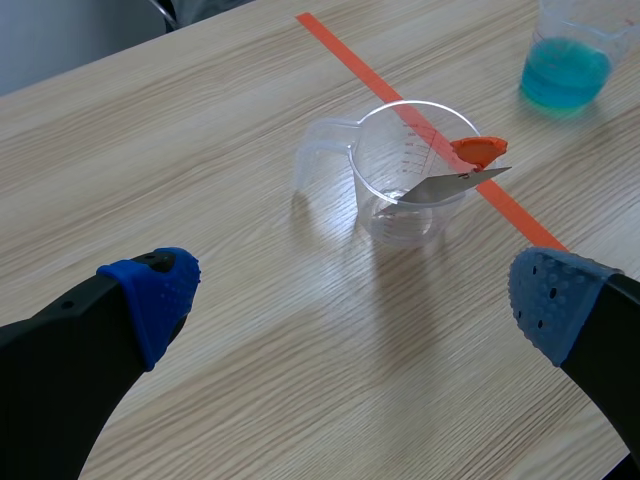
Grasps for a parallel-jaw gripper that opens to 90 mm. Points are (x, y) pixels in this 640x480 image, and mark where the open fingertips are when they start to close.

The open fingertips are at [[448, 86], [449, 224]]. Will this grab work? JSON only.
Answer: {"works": true}

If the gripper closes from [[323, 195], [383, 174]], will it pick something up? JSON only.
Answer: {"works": true}

